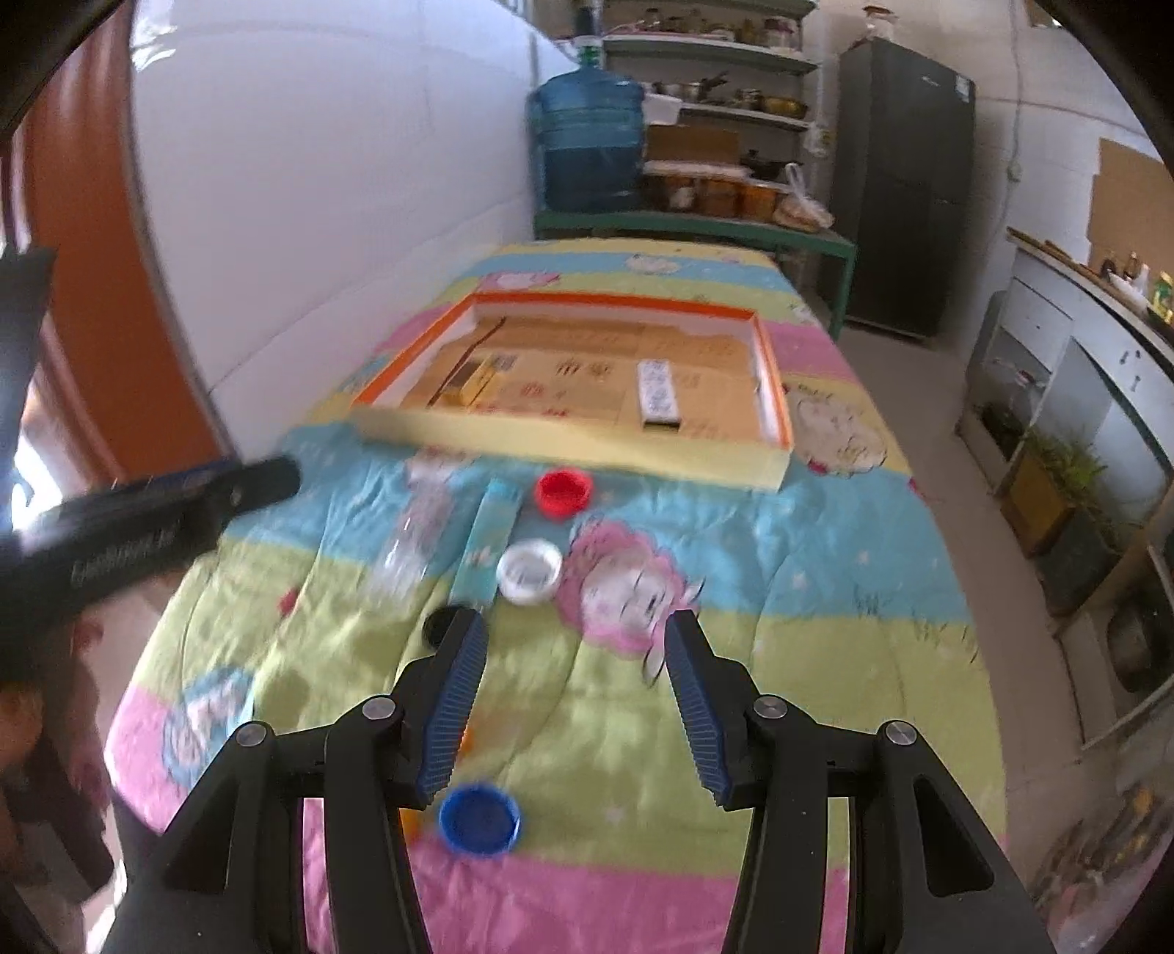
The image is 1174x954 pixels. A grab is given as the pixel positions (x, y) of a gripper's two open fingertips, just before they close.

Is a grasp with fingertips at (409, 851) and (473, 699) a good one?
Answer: No

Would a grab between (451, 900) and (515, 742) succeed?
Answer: Yes

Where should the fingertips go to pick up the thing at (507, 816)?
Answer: [[462, 880], [501, 764]]

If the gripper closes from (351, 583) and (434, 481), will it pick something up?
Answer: No

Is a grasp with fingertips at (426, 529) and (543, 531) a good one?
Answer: No

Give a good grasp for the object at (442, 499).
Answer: [[389, 531], [453, 546]]

